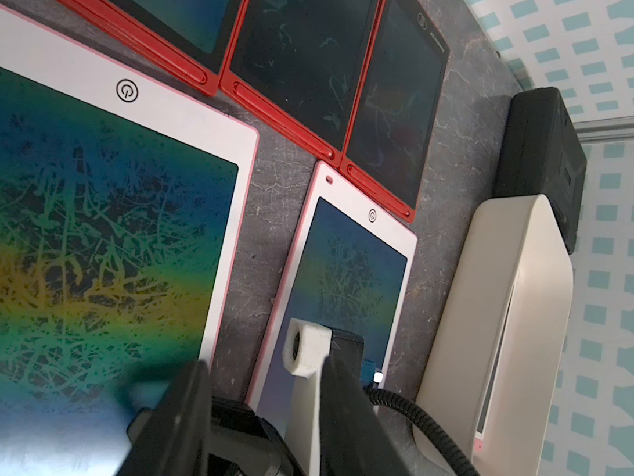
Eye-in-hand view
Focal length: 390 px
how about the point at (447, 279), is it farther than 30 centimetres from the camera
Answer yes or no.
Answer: Yes.
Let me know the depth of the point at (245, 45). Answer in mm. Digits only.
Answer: 304
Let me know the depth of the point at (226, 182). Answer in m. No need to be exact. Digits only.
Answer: 0.29
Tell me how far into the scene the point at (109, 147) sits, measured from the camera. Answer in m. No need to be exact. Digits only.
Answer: 0.22
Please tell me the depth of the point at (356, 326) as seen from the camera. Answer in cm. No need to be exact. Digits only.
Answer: 41
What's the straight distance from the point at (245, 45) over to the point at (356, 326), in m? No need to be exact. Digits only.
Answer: 0.27
